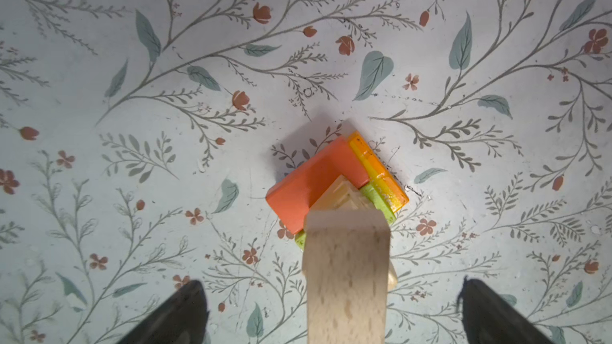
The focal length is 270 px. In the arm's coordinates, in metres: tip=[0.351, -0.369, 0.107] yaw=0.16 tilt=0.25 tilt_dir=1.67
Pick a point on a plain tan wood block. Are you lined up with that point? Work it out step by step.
Plain tan wood block: pixel (347, 243)
Where the gripper would land: (333, 293)
Gap right in the picture ≈ 0.005 m
Gap up in the picture ≈ 0.018 m
Picture right, in the arm's axes = (cos(yaw), sin(yaw)) = (cos(0.16), sin(0.16)) = (0.987, 0.159)
Picture up, in the arm's axes = (-sin(yaw), cos(yaw)) = (-0.159, 0.987)
Move = gap right × picture right + gap up × picture up = 0.005 × (0.987, 0.159) + 0.018 × (-0.159, 0.987) = (0.002, 0.019) m
Goal = tip + move = (0.351, -0.369) + (0.002, 0.019) = (0.353, -0.350) m
Distance to move = √(0.002² + 0.019²) = 0.019 m
Lined up (within 0.02 m)? 0.019 < 0.02, so yes
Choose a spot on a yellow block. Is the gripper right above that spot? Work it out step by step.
Yellow block: pixel (387, 186)
Where the gripper would land: (333, 293)
Gap right in the picture ≈ 0.038 m
Gap up in the picture ≈ 0.003 m
Picture right, in the arm's axes = (cos(yaw), sin(yaw)) = (cos(0.16), sin(0.16)) = (0.987, 0.159)
Picture up, in the arm's axes = (-sin(yaw), cos(yaw)) = (-0.159, 0.987)
Move = gap right × picture right + gap up × picture up = 0.038 × (0.987, 0.159) + 0.003 × (-0.159, 0.987) = (0.037, 0.009) m
Goal = tip + move = (0.351, -0.369) + (0.037, 0.009) = (0.388, -0.360) m
Distance to move = √(0.037² + 0.009²) = 0.038 m
Lined up (within 0.02 m)? 0.038 ≥ 0.02, so no
